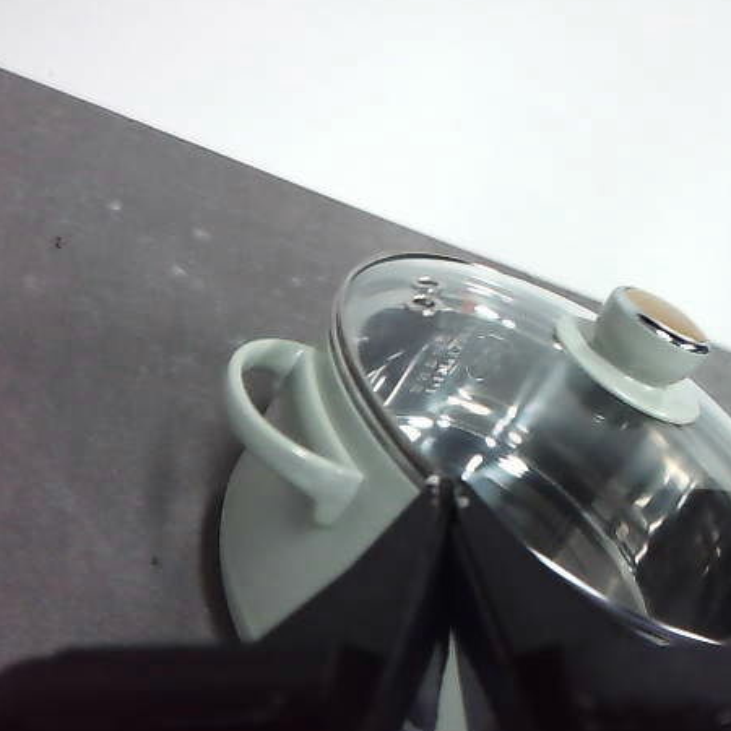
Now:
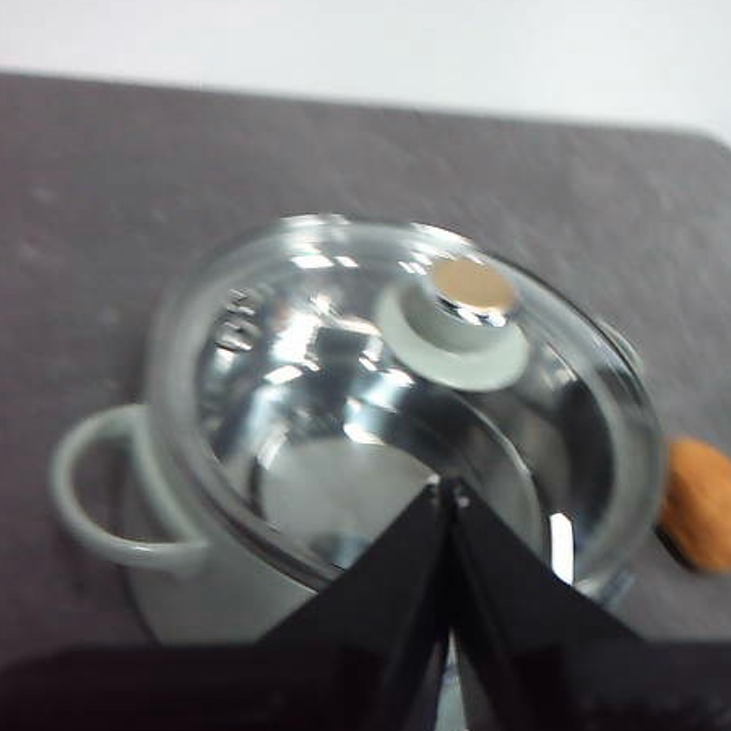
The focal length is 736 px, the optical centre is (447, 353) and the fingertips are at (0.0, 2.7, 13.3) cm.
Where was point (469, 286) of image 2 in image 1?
[663, 312]
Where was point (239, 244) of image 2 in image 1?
[419, 258]
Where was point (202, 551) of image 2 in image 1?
[355, 482]
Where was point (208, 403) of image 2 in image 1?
[373, 362]
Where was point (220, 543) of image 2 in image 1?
[380, 473]
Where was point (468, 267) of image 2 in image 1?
[659, 302]
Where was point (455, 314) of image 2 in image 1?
[651, 329]
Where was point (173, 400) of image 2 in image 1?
[348, 334]
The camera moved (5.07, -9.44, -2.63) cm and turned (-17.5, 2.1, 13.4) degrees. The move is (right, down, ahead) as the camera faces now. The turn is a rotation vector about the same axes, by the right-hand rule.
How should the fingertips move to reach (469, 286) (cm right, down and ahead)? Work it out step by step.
Match in image 1: (663, 312)
Lens distortion: small
Corrected for the turn = (663, 312) rotated by (17.5, -2.1, -13.4) degrees = (606, 28)
Shift in y = 28 - 286 = -258 px
Pixels from centre = 28 - 353 = -325 px
Depth = (focal length * move down - pixels from centre * move ahead) / shift = (736 * (-9.44) - (-325) * (-2.63)) / (-258) = (-6947.84 - 854.75) / (-258) = -7802.59 / (-258) = 30.2 cm
Right of the camera = (x - centre x) * depth / focal length = (469 - 447) * 30.2 / 736 = 0.9 cm
Down from the camera = (y - centre y) * depth / focal length = (286 - 353) * 30.2 / 736 = -2.7 cm
Offset = (right, down, depth) - fingertips = (0.9, -2.7, 30.2) - (0.0, 2.7, 13.3) = (0.9, -5.4, 16.9) cm
Is that point where the fingertips would close? no
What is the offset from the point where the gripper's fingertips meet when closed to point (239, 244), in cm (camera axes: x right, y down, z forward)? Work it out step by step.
Match in image 1: (419, 258)
Lens distortion: small
Corrected for the turn = (419, 258) rotated by (17.5, -2.1, -13.4) degrees = (337, 27)
Shift in y = 27 - 244 = -217 px
Pixels from centre = 27 - 353 = -326 px
Depth = (focal length * move down - pixels from centre * move ahead) / shift = (736 * (-9.44) - (-326) * (-2.63)) / (-217) = (-6947.84 - 857.38) / (-217) = -7805.22 / (-217) = 36.0 cm
Right of the camera = (x - centre x) * depth / focal length = (239 - 447) * 36.0 / 736 = -10.2 cm
Down from the camera = (y - centre y) * depth / focal length = (244 - 353) * 36.0 / 736 = -5.3 cm
Offset = (right, down, depth) - fingertips = (-10.2, -5.3, 36.0) - (0.0, 2.7, 13.3) = (-10.2, -8.0, 22.7) cm
Is that point where the fingertips would close? no
